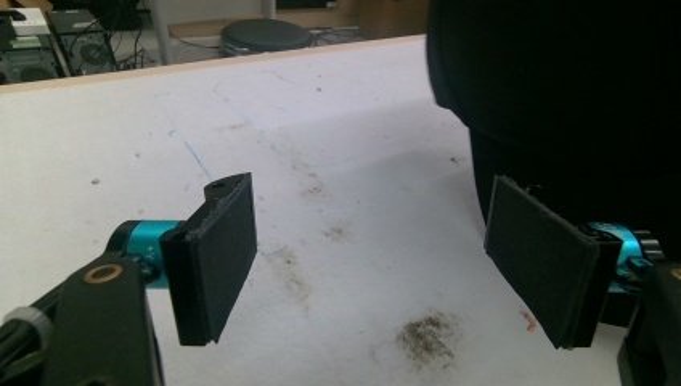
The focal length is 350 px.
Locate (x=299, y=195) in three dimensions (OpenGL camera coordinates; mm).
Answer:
(-27, -1, -230)

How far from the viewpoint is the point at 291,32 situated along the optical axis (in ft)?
4.01

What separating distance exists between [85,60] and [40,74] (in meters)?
0.23

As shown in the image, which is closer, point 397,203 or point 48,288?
point 48,288

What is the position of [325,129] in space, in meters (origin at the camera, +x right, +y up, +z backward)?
(-0.013, 0.054, -0.297)

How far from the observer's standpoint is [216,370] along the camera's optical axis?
14.1 centimetres

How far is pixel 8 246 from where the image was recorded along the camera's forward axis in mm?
176

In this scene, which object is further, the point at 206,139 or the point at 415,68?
the point at 415,68

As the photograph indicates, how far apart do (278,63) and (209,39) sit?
1837mm

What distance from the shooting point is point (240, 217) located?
0.301 feet

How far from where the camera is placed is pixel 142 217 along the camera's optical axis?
0.656ft

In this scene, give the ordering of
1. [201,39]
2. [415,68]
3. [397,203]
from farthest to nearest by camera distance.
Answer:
1. [201,39]
2. [415,68]
3. [397,203]

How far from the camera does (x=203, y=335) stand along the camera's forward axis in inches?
2.87

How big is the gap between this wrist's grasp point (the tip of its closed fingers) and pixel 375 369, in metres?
0.08

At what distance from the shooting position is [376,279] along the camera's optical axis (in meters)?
0.18

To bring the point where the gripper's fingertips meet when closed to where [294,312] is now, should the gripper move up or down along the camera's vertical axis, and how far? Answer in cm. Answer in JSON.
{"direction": "down", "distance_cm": 4.9}

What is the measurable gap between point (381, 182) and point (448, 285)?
9.0 cm

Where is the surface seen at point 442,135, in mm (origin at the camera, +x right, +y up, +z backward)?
(90, 51, -309)

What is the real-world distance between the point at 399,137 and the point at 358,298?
16.6cm

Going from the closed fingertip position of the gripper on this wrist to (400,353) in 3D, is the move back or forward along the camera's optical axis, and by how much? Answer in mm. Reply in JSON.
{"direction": "forward", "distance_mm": 41}

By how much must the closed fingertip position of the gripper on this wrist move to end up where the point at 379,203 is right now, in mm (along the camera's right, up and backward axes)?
(16, 1, -118)

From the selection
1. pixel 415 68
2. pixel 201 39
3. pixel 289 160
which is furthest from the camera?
pixel 201 39

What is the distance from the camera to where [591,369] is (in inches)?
6.19

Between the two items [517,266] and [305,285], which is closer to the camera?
[517,266]

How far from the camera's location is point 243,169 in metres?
0.24

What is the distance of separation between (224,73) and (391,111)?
18.0 cm

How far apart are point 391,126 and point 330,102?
0.07m
